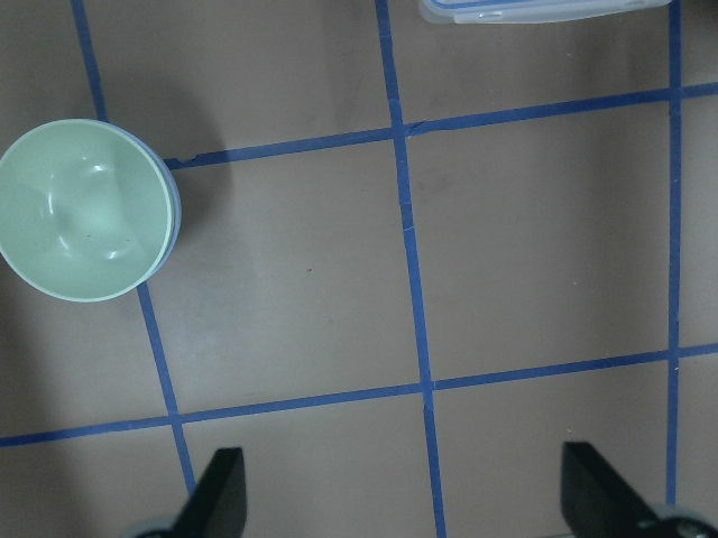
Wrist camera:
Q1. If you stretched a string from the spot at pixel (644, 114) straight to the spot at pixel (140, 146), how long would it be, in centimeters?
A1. Straight line: 41.3 centimeters.

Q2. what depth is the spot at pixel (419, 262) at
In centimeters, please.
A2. Around 47.4 centimeters.

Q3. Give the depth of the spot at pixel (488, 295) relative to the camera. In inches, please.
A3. It's 19.0 inches away.

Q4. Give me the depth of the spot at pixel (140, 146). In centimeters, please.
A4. Looks like 39.1 centimeters.

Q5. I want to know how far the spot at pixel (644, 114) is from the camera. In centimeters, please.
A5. Looks like 44.5 centimeters.

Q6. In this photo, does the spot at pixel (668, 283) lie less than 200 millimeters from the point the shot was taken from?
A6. Nope

